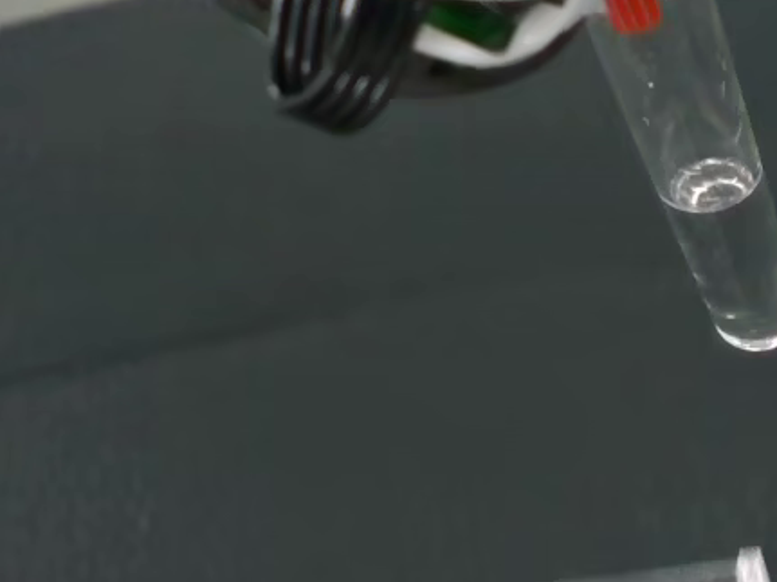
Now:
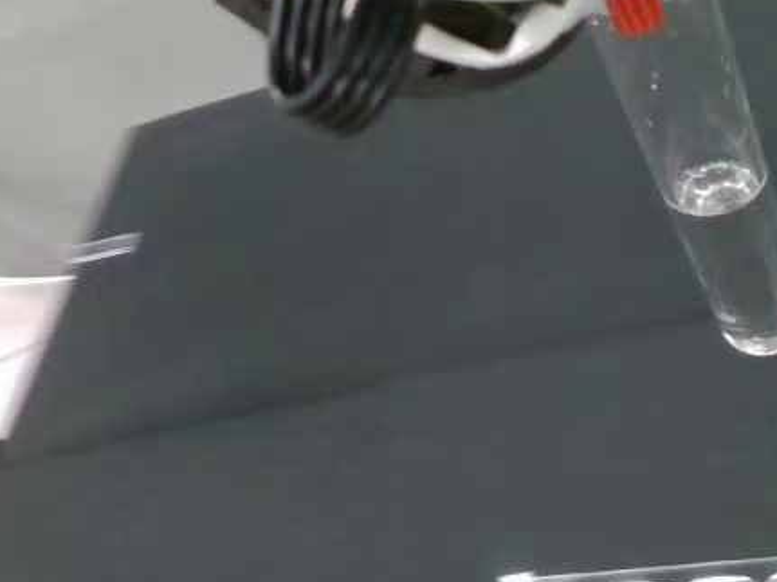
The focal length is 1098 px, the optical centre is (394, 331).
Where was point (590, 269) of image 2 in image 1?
[65, 288]
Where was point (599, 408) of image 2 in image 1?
[25, 452]
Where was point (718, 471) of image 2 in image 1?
[130, 526]
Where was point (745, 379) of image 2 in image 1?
[188, 416]
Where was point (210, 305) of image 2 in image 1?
out of view
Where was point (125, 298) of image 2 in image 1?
out of view
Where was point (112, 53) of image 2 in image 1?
out of view
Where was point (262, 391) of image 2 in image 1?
out of view
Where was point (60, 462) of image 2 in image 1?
out of view
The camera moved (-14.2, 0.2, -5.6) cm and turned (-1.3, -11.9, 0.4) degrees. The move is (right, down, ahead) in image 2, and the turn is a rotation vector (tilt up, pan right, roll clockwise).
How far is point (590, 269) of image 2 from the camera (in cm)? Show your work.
Match in image 1: (65, 288)
Lens distortion: small
With the camera's turn undone = (65, 288) rotated by (1.3, 11.9, -0.4) degrees = (302, 267)
Disparity in x = 302 − 590 = -288 px
Pixels from centre = 302 − 394 = -92 px
Depth = (focal length × move right − pixels from centre × move ahead) ÷ disparity = (1098 × (-14.2) − (-92) × (-5.6)) ÷ (-288) = (-15591.6 − 515.2) ÷ (-288) = -16106.8 ÷ (-288) = 55.9 cm
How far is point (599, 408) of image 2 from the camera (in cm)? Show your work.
Match in image 1: (25, 452)
Lens distortion: small
With the camera's turn undone = (25, 452) rotated by (1.3, 11.9, -0.4) degrees = (267, 424)
Disparity in x = 267 − 599 = -332 px
Pixels from centre = 267 − 394 = -127 px
Depth = (focal length × move right − pixels from centre × move ahead) ÷ disparity = (1098 × (-14.2) − (-127) × (-5.6)) ÷ (-332) = (-15591.6 − 711.2) ÷ (-332) = -16302.8 ÷ (-332) = 49.1 cm
